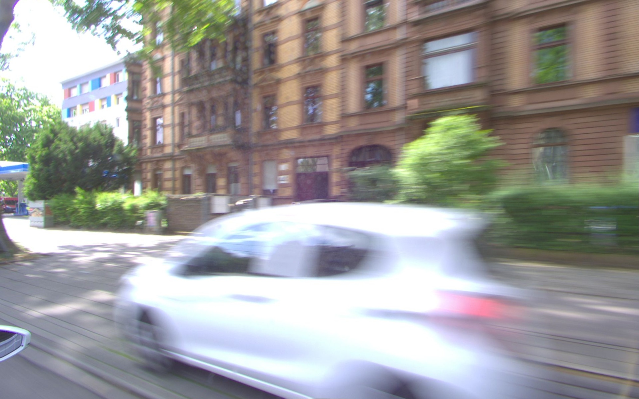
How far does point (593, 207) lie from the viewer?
7.10 metres

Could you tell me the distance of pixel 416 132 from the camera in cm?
1356

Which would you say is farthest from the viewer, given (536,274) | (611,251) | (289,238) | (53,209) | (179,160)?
(179,160)

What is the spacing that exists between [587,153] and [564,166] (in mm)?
1073

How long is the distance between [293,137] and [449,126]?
9807 millimetres

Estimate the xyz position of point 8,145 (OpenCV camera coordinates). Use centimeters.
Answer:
(-4786, -893, 5026)

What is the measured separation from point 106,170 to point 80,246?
11.7m

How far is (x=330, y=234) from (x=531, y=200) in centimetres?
718

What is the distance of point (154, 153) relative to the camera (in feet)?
79.0

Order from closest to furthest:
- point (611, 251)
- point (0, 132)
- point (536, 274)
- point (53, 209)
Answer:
1. point (536, 274)
2. point (611, 251)
3. point (53, 209)
4. point (0, 132)

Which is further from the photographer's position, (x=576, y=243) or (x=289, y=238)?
(x=576, y=243)

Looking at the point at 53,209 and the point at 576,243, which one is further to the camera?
the point at 53,209

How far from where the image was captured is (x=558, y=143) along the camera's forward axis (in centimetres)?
1250

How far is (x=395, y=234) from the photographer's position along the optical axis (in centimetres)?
188

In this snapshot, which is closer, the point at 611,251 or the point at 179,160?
the point at 611,251

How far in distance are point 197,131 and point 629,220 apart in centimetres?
2129

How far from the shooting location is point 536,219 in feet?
24.8

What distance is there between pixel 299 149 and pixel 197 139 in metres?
6.93

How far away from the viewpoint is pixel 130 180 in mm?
20500

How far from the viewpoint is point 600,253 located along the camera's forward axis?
7.03 m

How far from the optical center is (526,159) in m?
12.8

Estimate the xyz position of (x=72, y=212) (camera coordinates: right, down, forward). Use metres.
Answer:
(-13.79, 0.39, 18.21)

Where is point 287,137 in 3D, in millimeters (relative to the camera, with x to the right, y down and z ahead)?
(-1828, -3666, 18243)
